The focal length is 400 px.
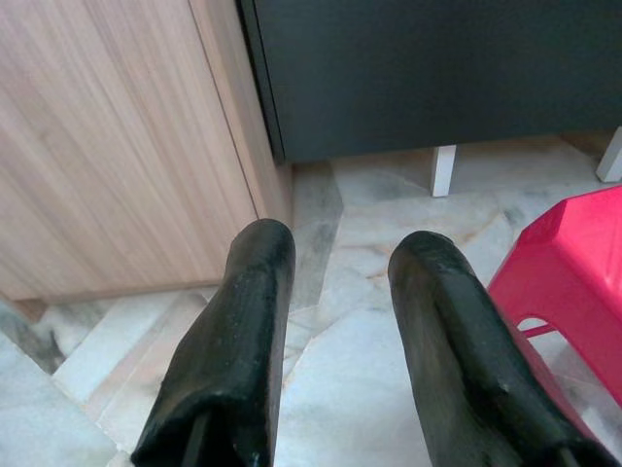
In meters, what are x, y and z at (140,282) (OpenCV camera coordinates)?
(-0.327, 0.098, 0.752)

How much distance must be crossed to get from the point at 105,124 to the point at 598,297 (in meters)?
0.546

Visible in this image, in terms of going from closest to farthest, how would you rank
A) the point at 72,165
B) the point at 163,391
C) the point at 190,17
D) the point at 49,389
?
the point at 163,391
the point at 190,17
the point at 72,165
the point at 49,389

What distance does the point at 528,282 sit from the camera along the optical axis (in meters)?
0.327

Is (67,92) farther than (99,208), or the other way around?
(99,208)

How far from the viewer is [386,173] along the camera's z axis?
103.9 centimetres

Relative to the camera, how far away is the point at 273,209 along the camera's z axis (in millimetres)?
683

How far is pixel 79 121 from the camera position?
49.9cm

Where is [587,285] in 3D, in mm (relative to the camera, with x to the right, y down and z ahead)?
(188, 37, 266)

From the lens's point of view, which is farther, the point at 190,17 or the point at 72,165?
the point at 72,165

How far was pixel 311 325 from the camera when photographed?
2.496 ft

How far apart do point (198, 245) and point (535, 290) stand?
52.1 cm

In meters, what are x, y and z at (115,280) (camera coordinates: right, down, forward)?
(-0.372, 0.093, 0.745)

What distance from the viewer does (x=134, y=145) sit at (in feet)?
1.729

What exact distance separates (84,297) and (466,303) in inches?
35.59

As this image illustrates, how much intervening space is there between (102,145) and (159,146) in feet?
0.249

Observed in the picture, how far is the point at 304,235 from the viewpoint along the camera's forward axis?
92.3 centimetres

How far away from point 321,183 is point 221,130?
1.802ft

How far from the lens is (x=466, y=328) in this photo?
63 millimetres

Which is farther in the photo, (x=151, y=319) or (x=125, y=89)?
(x=151, y=319)

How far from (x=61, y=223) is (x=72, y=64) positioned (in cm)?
28.7

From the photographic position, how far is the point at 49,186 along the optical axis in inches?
22.64

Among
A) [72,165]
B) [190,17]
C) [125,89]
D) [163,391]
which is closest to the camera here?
[163,391]
